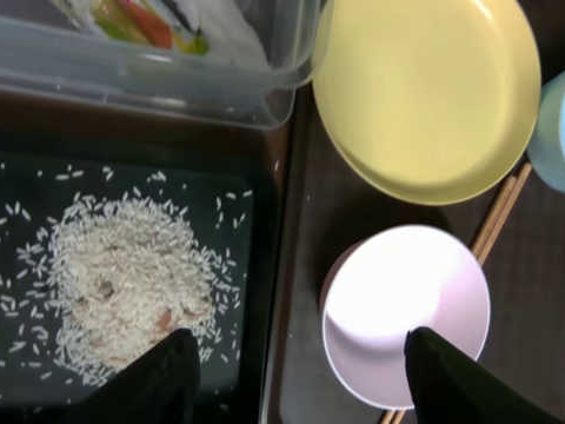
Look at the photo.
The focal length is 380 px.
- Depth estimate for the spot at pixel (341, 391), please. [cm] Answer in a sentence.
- In this image, the depth of the spot at pixel (341, 391) is roughly 28.5 cm.
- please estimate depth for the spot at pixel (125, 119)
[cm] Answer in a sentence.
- The camera sees the spot at pixel (125, 119) at a depth of 24.9 cm.
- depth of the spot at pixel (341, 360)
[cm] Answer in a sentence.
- The spot at pixel (341, 360) is at a depth of 26.3 cm.
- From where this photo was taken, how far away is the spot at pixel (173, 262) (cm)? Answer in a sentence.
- From the viewpoint of this photo, the spot at pixel (173, 262) is 25.2 cm away.
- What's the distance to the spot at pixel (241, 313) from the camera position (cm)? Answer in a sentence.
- The depth at the spot at pixel (241, 313) is 26.8 cm.
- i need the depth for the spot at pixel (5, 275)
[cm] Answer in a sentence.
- The estimated depth of the spot at pixel (5, 275) from the camera is 23.8 cm.
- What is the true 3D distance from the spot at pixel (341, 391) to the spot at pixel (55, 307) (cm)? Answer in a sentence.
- Taking depth into account, the spot at pixel (341, 391) and the spot at pixel (55, 307) are 20.5 cm apart.
